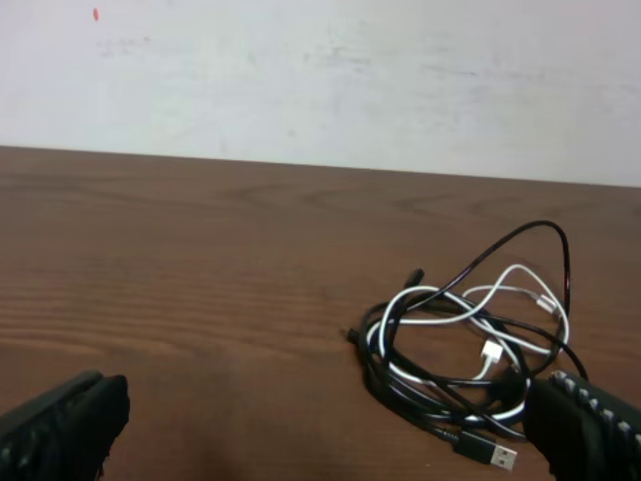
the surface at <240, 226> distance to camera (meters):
0.461
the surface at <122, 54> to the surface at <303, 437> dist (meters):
0.484
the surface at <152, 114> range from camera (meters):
0.565
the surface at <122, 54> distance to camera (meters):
0.529
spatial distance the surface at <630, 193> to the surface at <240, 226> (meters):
0.552
